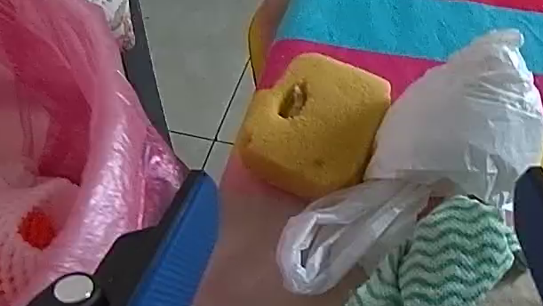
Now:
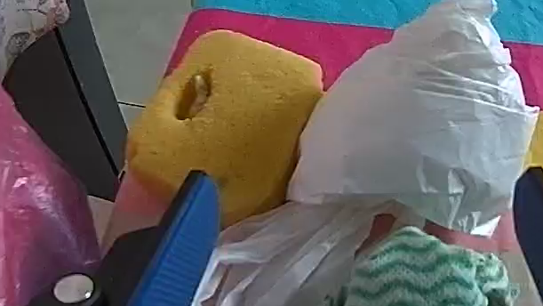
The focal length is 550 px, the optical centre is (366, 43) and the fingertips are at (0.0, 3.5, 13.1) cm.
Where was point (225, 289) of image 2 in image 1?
[318, 242]
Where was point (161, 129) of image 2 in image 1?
[269, 123]
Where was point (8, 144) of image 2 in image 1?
[145, 129]
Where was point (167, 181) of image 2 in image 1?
[276, 161]
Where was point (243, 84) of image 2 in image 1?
[331, 93]
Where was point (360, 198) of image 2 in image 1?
[422, 175]
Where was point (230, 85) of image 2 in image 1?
[322, 94]
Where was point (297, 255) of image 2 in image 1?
[373, 217]
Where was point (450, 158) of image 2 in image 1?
[488, 147]
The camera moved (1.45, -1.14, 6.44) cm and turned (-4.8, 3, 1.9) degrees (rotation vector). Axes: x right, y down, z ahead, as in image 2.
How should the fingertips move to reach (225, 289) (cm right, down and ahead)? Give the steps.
Same point in image 1: (318, 242)
Lens distortion: too large to triangulate
Depth ≈ 14.9 cm
Right of the camera ≈ -4.2 cm
Down from the camera ≈ 7.4 cm
From the fingertips = (right, down, depth) - fingertips = (-4.2, 7.4, 14.9) - (0.0, 3.5, 13.1) = (-4.2, 3.9, 1.8) cm
Would the fingertips close on that exact spot? no
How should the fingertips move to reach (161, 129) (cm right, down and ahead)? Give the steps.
Same point in image 1: (269, 123)
Lens distortion: too large to triangulate
Depth ≈ 17.4 cm
Right of the camera ≈ -6.9 cm
Down from the camera ≈ 2.9 cm
From the fingertips = (right, down, depth) - fingertips = (-6.9, 2.9, 17.4) - (0.0, 3.5, 13.1) = (-6.9, -0.6, 4.3) cm
Would the fingertips close on that exact spot? no
